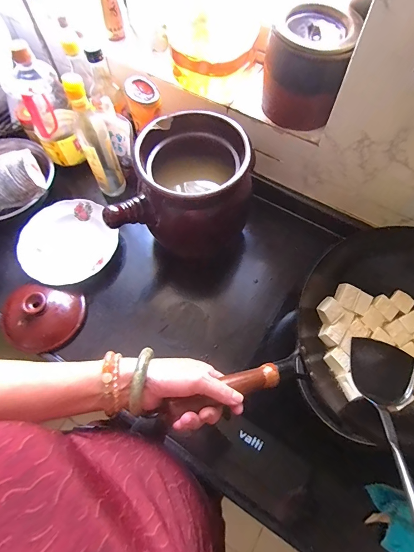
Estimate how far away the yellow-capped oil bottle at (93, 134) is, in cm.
64.3
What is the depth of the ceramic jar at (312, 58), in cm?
55.3
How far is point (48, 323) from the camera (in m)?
0.58
